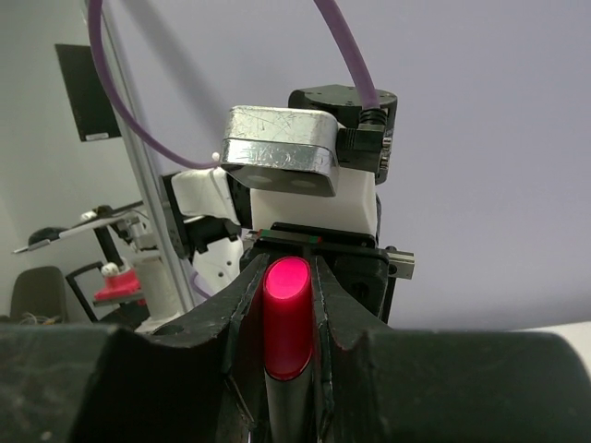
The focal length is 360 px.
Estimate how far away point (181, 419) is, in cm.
3.3
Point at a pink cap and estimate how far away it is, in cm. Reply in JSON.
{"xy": [286, 286], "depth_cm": 10.7}
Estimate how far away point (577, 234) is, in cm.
67.4
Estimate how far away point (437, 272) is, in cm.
71.5
